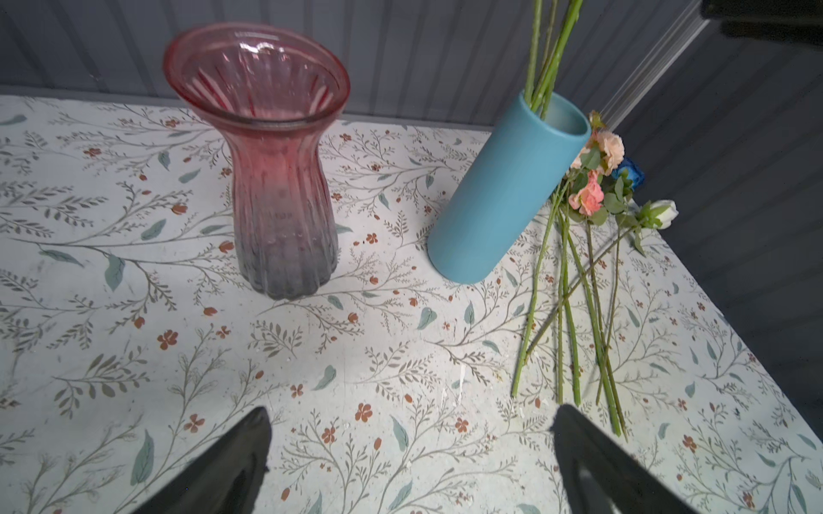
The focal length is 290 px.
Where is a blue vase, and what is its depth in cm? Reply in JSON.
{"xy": [524, 159], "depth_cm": 24.9}
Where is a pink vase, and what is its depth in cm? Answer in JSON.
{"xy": [255, 77], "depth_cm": 19.9}
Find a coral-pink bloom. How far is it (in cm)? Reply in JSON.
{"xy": [587, 200], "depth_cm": 50.4}
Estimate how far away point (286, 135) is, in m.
0.163
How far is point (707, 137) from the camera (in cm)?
54.7
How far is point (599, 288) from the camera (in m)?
0.469
